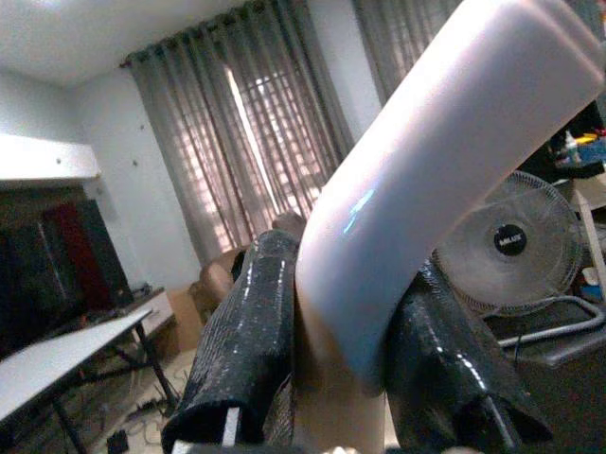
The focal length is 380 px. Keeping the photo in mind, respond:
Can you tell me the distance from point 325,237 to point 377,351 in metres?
0.022

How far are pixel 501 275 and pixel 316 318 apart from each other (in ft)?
3.834

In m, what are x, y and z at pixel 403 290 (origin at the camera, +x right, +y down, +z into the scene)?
(0.018, 0.012, 0.068)

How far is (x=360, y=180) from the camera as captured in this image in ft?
0.215

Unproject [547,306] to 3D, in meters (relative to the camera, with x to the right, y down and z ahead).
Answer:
(0.764, 0.261, 1.196)

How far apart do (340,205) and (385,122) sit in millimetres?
16

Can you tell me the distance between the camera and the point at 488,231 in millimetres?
1095

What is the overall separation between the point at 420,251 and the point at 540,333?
1.230 m

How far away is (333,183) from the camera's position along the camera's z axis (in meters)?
0.073

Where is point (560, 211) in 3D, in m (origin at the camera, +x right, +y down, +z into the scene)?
(0.731, -0.035, 1.089)

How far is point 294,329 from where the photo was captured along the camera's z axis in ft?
0.228

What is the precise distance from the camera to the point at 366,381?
0.069m

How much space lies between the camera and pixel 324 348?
0.068 metres

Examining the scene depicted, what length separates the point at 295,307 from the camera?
0.235ft

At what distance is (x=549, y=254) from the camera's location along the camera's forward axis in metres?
1.075

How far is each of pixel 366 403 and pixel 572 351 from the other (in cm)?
118.1

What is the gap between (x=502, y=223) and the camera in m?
1.089

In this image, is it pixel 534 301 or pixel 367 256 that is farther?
pixel 534 301

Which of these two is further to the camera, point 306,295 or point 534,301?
point 534,301
